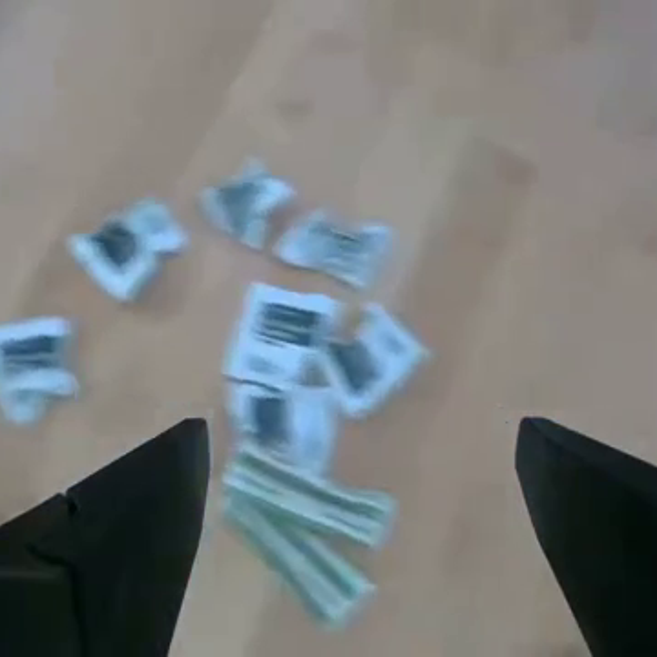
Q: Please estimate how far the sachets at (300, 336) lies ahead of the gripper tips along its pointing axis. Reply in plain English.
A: The forward offset of the sachets at (300, 336) from the gripper's fingertips along the gripper's axis is 20.7 centimetres.
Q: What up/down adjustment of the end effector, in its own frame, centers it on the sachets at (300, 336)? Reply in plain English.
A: In the gripper frame, the vertical correction needed to align with the sachets at (300, 336) is 5.6 centimetres down.
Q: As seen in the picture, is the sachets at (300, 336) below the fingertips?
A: No.
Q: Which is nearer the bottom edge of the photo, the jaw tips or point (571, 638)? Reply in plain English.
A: Point (571, 638) is closer to the bottom edge than the jaw tips.
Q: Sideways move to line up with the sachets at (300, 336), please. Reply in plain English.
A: The side offset from the fingertips to the sachets at (300, 336) works out to 1.4 centimetres left.
